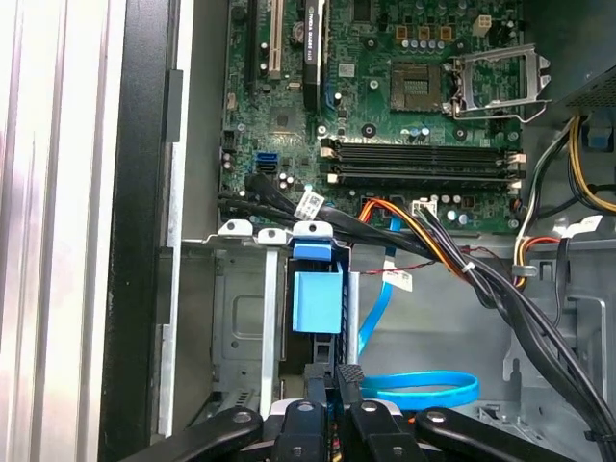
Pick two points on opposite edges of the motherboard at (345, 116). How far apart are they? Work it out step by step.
Actual size ≈ 23.0 cm
Edge pixels: (224, 116), (514, 116)
Size in the image = 514 - 224 = 290 px
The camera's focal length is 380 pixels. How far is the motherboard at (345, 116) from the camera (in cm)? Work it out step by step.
Distance from the camera = focal length · actual size / size in the image = 380 · 23.0 / 290 = 30.1 cm
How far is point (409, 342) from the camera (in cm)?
32.0
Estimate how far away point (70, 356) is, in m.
0.326
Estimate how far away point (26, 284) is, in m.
0.330
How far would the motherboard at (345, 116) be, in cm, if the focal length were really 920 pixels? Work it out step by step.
Distance from the camera = focal length · actual size / size in the image = 920 · 23.0 / 290 = 73.0 cm
